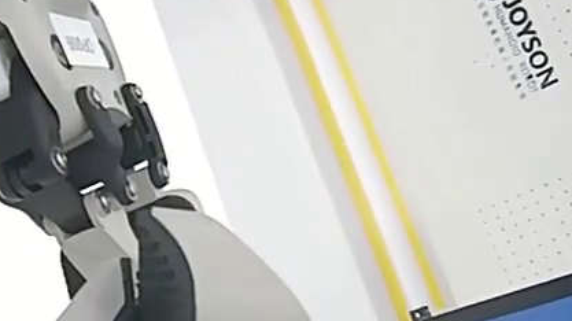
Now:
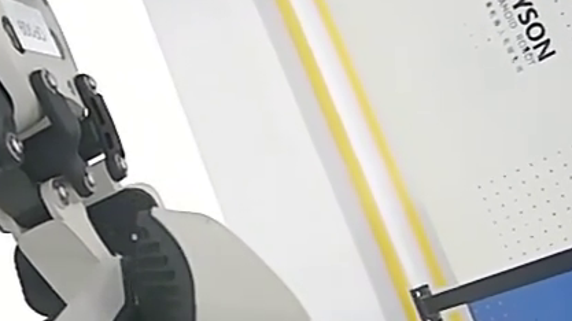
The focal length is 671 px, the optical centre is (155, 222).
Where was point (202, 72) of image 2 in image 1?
[208, 89]
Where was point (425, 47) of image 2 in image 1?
[430, 71]
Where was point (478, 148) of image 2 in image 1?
[479, 172]
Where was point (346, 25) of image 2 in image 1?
[352, 47]
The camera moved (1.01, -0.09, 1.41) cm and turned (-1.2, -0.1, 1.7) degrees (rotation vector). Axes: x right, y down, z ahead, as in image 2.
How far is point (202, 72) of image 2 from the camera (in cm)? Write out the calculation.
In image 1: (208, 89)
Lens distortion: small
Without the rotation = (208, 89) rotated by (1.2, 0.1, -1.7) degrees = (205, 73)
Disparity in x = 205 - 202 = 3 px, too small to triangulate
Depth: about 170.3 cm
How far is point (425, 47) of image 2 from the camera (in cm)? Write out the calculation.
In image 1: (430, 71)
Lens distortion: too large to triangulate
Depth: about 172.9 cm
